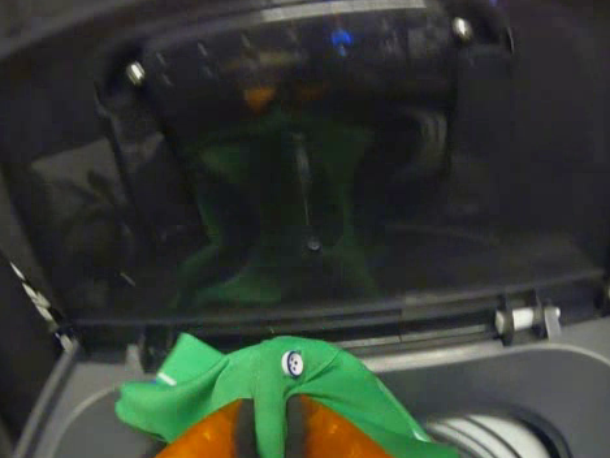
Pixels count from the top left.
Of the pair the surface at 8,305 and the surface at 433,366, the one farther out is the surface at 8,305.
A string stretched from the surface at 8,305 to the surface at 83,372 would measure 0.447 m.
Comparing the surface at 362,453 and the surface at 83,372, the more distant object is the surface at 83,372.
